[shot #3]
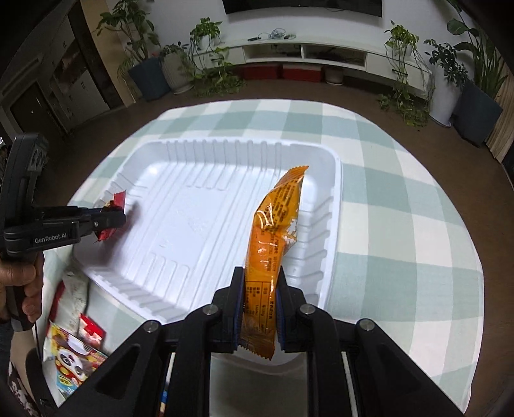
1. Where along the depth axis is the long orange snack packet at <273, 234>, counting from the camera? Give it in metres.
0.110 m
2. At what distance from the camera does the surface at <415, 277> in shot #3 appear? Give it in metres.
0.126 m
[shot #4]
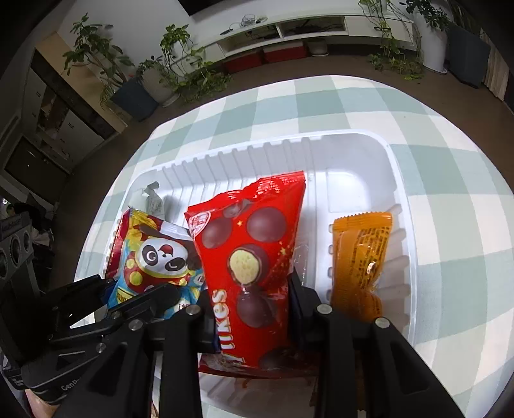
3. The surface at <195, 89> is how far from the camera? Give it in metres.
1.455 m
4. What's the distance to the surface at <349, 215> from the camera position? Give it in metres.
0.131 m
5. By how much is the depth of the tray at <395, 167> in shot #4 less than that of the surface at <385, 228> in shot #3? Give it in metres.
0.053 m
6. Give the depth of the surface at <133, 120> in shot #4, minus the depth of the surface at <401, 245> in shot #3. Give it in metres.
1.912 m
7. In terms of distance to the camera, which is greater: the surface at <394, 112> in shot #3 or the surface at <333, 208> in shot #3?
the surface at <394, 112> in shot #3
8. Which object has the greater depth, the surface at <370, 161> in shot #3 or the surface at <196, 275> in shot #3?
the surface at <370, 161> in shot #3
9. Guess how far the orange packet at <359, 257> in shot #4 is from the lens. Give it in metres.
0.096 m
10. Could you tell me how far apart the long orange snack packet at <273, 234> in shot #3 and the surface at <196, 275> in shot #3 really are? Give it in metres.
0.089 m
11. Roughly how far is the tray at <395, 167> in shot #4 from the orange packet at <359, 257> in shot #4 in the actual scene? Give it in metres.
0.064 m
